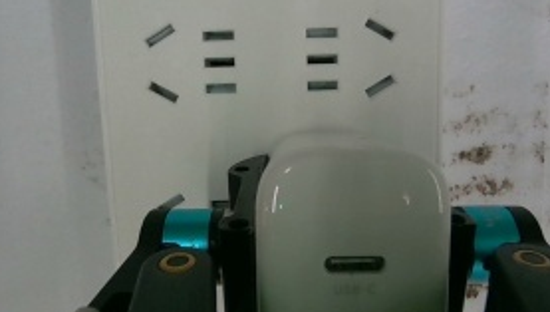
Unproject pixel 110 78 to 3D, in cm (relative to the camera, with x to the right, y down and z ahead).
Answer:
(-4.1, -1.9, 10.8)

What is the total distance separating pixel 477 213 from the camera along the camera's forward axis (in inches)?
3.38

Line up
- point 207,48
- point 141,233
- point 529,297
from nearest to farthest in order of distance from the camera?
point 529,297
point 141,233
point 207,48

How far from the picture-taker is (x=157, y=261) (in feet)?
0.24

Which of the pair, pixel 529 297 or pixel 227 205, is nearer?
pixel 529 297

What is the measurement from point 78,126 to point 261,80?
0.07m

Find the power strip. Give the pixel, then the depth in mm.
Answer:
(261, 78), 107 mm

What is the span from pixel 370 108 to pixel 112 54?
6.5 centimetres

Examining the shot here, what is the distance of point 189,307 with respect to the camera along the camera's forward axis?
0.06 metres

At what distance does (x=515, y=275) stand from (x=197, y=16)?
87 millimetres

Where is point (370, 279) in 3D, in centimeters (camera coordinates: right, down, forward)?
(1.5, 2.0, 6.9)

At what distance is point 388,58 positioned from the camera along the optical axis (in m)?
0.11

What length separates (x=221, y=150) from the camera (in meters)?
0.11

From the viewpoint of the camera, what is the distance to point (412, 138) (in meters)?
0.11

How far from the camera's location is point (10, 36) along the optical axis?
13.4 centimetres

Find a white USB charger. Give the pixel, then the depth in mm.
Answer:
[350, 267], 69 mm

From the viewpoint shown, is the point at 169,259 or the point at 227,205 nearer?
the point at 169,259

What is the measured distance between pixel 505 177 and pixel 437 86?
5.2cm

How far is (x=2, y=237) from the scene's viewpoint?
0.14 m
